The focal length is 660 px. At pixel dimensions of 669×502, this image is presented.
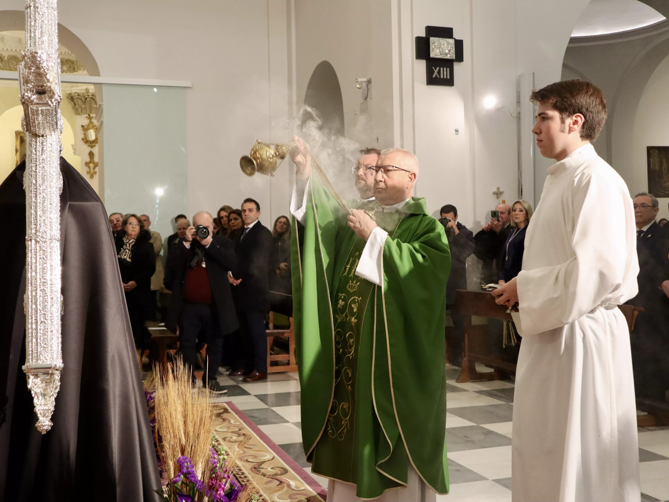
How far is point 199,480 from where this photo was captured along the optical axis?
2.25m

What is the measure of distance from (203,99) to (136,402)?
923 centimetres

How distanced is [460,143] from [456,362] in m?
2.55

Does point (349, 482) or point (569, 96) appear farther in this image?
point (349, 482)

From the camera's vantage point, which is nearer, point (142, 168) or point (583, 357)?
point (583, 357)

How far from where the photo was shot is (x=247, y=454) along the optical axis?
13.9 ft

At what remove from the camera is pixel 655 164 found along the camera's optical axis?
434 inches

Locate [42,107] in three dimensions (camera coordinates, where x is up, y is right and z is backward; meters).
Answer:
(0.35, -0.71, -1.59)

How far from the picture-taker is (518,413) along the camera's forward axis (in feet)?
8.04

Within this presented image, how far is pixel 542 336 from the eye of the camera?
2.40 m

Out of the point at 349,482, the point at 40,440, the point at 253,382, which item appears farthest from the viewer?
the point at 253,382

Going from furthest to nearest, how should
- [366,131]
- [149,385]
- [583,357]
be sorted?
[366,131], [149,385], [583,357]

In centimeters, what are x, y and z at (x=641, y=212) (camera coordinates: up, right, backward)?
(38, 301, -657)

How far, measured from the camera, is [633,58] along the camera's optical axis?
11.6 meters

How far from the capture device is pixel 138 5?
1032cm

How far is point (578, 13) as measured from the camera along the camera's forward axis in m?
8.11

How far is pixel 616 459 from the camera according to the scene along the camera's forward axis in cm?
228

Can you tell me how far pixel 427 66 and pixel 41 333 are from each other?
22.3 ft

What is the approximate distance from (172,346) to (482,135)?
4.34 meters

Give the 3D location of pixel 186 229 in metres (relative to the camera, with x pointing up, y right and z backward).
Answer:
(0.22, -1.52, -6.76)

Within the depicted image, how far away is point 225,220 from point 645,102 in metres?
7.82

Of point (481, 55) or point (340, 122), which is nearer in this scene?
point (481, 55)

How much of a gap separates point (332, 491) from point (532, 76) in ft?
20.5
